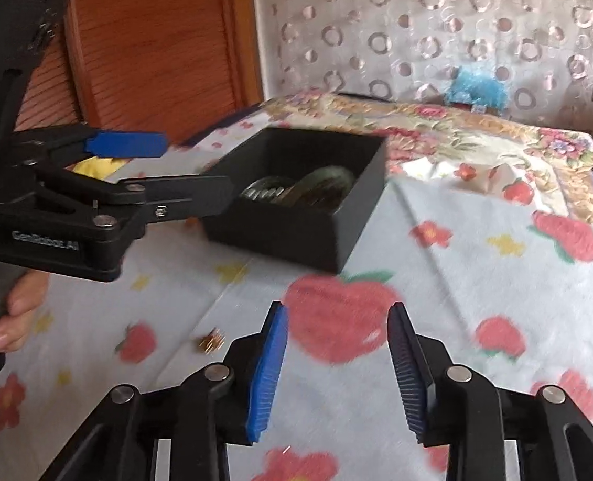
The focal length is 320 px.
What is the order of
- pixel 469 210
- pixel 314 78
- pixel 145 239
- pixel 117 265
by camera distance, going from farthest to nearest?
pixel 314 78, pixel 145 239, pixel 469 210, pixel 117 265

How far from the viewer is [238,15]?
111.6 cm

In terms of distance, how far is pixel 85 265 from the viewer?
85mm

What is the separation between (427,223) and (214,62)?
3.954 feet

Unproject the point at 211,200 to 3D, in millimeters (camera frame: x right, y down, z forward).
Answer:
(-38, -17, 138)

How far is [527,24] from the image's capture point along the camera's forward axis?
3.782 feet

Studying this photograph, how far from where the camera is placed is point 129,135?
190 mm

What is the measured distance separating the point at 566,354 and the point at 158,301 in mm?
287

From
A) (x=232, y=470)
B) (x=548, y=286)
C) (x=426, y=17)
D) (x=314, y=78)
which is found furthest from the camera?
(x=314, y=78)

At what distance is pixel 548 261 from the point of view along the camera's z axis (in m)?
0.199

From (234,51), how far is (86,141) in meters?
1.267

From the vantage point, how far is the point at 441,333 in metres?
0.176

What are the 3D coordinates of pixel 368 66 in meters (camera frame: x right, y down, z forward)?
(0.439, -1.125, 1.830)

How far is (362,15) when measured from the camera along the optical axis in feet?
5.315

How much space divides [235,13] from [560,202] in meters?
1.387

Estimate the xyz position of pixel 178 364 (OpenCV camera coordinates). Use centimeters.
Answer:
(-7.7, 7.8, 18.5)

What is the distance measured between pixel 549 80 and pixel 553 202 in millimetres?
1268

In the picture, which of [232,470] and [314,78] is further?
[314,78]

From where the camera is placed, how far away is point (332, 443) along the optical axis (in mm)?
138

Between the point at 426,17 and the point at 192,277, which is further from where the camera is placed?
the point at 426,17

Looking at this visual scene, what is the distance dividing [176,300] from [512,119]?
2.047 meters

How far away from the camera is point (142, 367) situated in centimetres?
18.4

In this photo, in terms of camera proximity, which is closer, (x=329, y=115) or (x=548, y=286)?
(x=548, y=286)
